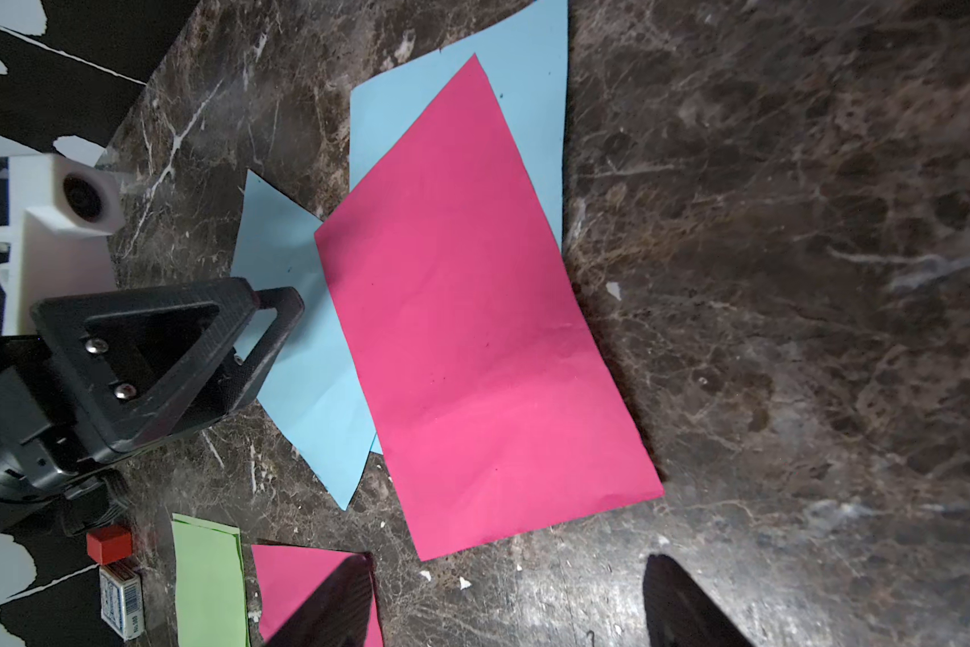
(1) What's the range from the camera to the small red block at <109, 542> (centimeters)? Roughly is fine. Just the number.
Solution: 47
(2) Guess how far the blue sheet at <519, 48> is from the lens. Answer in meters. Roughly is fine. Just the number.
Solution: 0.18
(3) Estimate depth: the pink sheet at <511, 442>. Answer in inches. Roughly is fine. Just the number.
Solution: 7
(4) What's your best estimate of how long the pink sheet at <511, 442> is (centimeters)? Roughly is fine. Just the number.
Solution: 21
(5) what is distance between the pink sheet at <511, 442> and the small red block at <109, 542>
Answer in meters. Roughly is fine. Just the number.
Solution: 0.60
